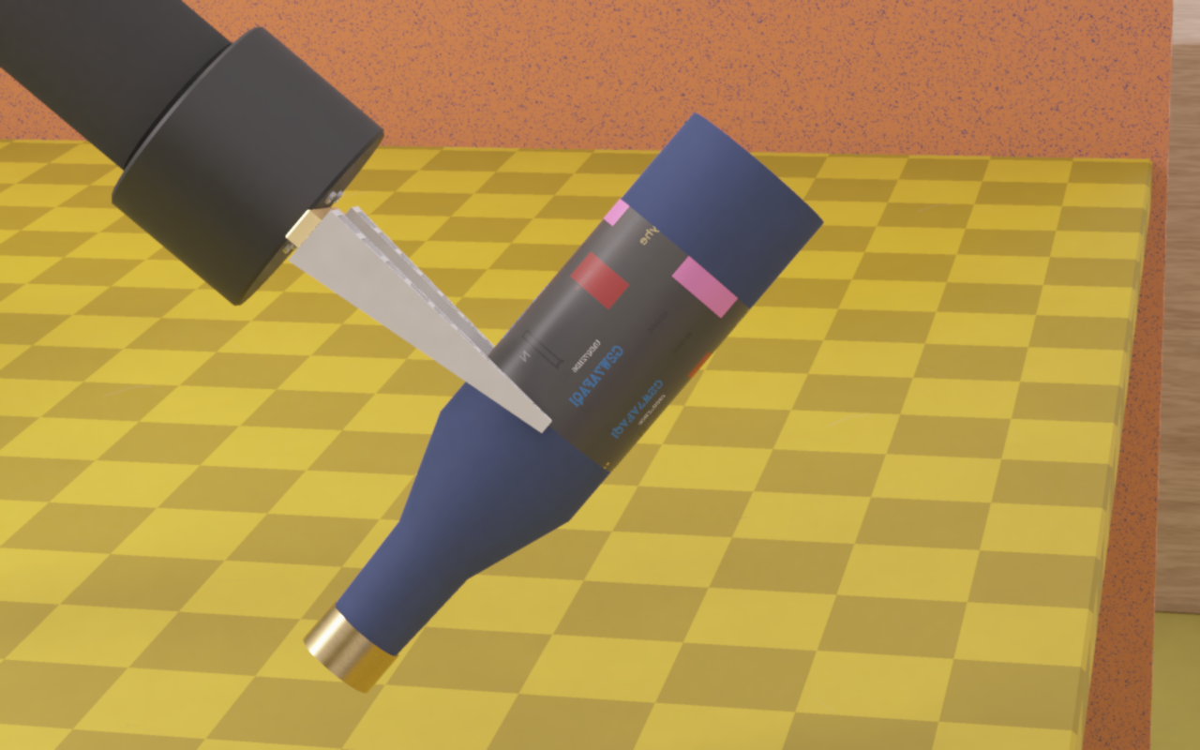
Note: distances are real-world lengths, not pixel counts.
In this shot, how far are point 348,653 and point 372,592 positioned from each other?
0.075 ft

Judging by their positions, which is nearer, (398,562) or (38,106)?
(398,562)

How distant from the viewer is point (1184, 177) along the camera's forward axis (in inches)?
102.91

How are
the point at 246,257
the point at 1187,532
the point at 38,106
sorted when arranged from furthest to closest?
the point at 1187,532 → the point at 38,106 → the point at 246,257

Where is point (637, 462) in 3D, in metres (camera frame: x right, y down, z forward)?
(0.018, 0.042, 1.247)

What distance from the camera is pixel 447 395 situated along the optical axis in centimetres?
134.9

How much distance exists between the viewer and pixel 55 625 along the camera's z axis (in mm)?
1098

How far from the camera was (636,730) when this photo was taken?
0.985 meters

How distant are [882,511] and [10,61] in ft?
1.533

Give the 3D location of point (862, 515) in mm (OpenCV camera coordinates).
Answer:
(118, 63, 1174)

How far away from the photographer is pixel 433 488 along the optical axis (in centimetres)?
90.6

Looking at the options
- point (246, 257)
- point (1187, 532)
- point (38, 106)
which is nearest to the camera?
point (246, 257)

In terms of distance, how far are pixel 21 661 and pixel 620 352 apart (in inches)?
12.79

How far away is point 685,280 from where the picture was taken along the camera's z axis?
890 mm

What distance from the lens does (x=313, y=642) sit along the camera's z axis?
3.006ft

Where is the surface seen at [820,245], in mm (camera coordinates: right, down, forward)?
(133, -78, 1573)

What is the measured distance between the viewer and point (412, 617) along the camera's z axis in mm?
914

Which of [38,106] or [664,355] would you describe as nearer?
[664,355]

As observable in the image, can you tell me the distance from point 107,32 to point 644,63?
0.931m

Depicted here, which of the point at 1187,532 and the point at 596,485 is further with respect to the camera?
the point at 1187,532

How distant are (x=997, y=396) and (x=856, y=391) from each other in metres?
0.071

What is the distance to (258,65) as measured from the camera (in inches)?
34.78

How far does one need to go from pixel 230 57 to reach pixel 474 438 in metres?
0.153
